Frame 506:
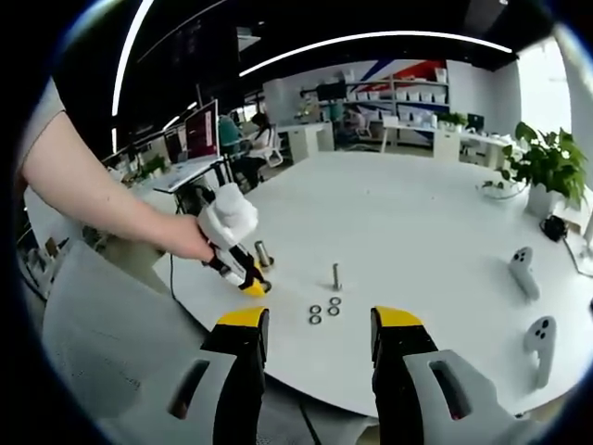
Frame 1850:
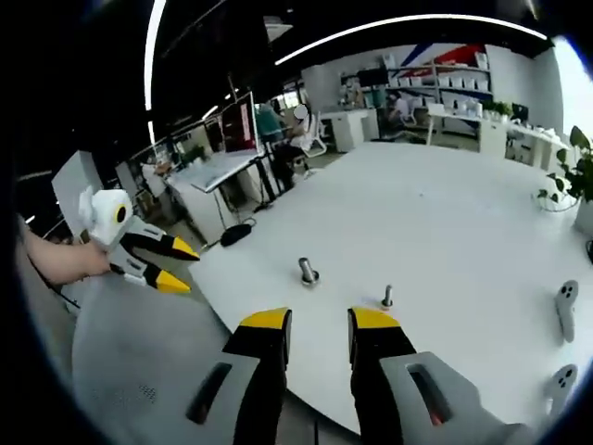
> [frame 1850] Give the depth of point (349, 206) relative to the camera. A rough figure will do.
23 inches
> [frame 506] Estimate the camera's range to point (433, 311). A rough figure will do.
10 inches
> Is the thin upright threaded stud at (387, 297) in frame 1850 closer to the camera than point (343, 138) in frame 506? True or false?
True
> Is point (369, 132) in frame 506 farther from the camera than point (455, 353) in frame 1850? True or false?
True
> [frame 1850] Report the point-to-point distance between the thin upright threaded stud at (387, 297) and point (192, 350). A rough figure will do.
15 inches
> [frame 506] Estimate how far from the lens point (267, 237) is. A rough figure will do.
19 inches
